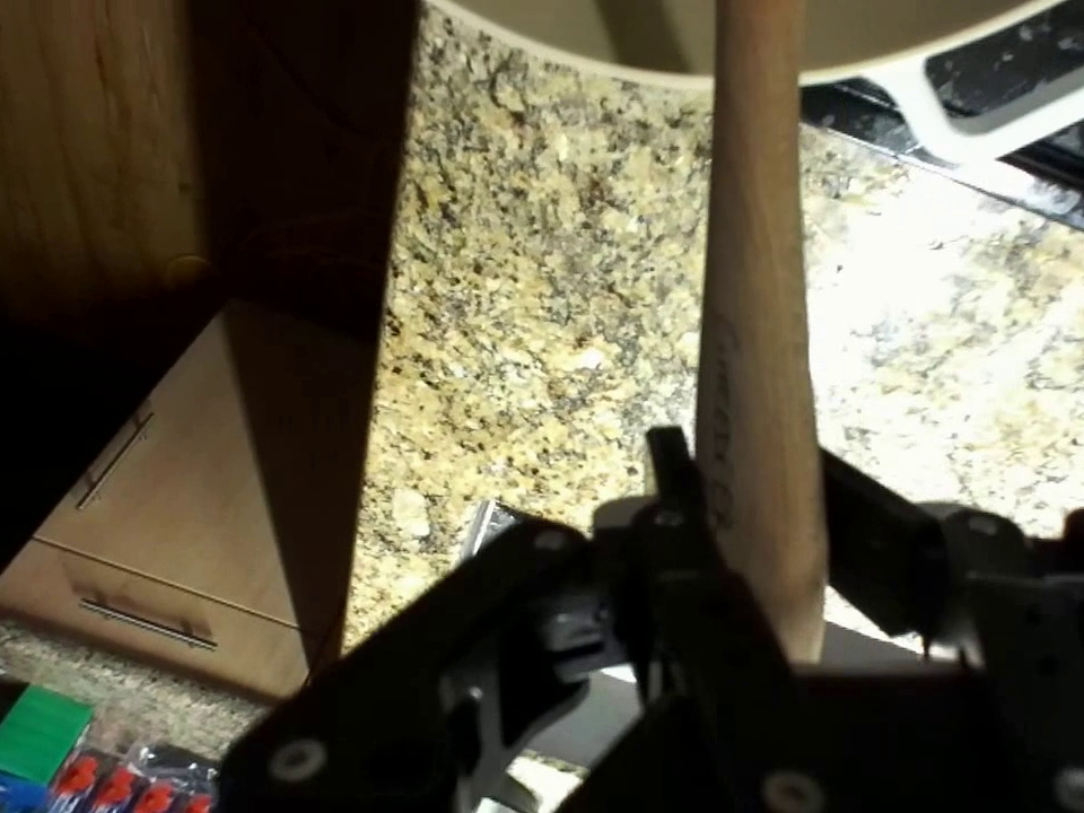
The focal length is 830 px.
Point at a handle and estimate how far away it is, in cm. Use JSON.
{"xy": [90, 605], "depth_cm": 121.6}
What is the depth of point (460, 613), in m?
0.104
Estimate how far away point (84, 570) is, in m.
1.246
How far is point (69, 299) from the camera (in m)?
1.865
